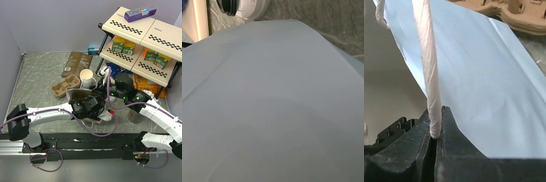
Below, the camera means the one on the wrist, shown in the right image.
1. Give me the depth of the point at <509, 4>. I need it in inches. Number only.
16.2
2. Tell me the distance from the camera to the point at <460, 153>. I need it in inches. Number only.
3.2
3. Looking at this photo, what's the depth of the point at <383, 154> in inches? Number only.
3.2
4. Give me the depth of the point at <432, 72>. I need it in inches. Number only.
3.6
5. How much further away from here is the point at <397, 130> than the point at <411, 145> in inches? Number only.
4.9
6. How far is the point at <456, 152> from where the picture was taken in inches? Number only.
3.2
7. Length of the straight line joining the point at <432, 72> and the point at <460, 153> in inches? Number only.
1.2
